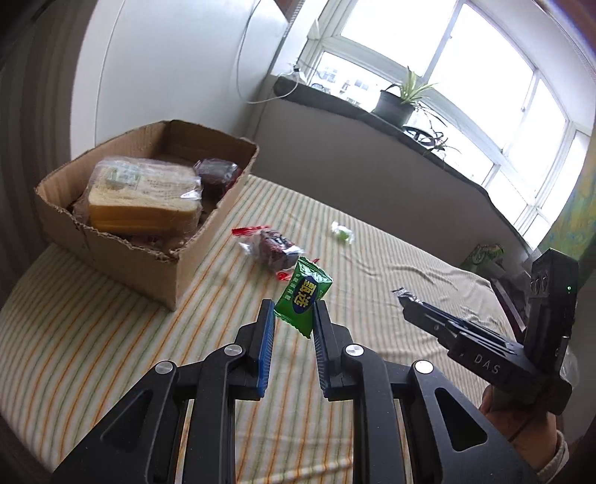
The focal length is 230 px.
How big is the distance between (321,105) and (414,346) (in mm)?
695

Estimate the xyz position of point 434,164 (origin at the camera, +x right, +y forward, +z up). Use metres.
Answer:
(0.496, 0.655, 0.295)

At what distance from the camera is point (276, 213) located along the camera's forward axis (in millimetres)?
305

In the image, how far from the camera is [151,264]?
0.122m

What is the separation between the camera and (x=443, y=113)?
1077mm

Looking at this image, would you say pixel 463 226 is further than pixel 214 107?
Yes

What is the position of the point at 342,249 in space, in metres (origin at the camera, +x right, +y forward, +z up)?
(0.064, 0.298, -0.002)

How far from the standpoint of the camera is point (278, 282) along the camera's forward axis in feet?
0.704

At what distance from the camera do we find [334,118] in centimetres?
63.9

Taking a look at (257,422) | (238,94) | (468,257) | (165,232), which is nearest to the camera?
(257,422)

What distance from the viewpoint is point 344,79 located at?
111.0 centimetres

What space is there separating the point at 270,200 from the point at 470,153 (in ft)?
5.591

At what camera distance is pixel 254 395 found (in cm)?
6.3

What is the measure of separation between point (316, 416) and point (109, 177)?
0.829 ft

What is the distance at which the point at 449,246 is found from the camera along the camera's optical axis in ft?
2.746

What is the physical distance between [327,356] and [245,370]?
1.17 inches

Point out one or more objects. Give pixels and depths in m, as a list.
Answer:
- green sweet packet [303,295]: 0.114 m
- striped bedsheet [372,260]: 0.306 m
- torn cardboard box [209,220]: 0.153 m

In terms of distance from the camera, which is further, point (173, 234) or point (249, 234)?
point (249, 234)
